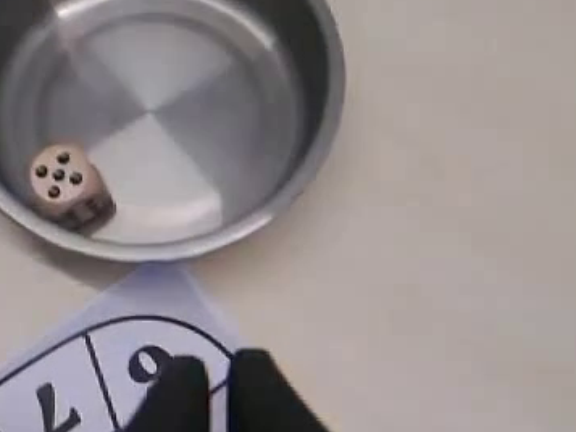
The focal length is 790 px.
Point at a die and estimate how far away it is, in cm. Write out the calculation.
Location: (70, 192)
Edges: (36, 204), (98, 173)
Size in pixels = sqrt((98 - 36)^2 + (204 - 173)^2) = 69 px
Real size: about 3.1 cm
Distance from the camera = focal length * real size / size in pixels = 790 * 3.1 / 69 = 35.5 cm
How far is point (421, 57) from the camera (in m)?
0.406
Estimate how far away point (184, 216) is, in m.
0.375
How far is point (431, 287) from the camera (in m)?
0.363
